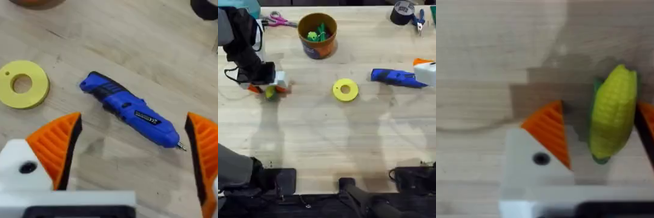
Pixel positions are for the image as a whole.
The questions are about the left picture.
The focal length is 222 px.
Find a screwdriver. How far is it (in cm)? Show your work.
Pixel: (130, 112)
Edges: (127, 123), (143, 100)
Apparent size = sqrt((143 - 127)^2 + (123 - 100)^2) = 28 px
True size: about 5.3 cm
Depth = focal length * true size / apparent size = 222 * 5.3 / 28 = 42.0 cm
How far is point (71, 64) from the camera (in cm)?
42.9
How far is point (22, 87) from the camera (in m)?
0.402
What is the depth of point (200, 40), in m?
0.492
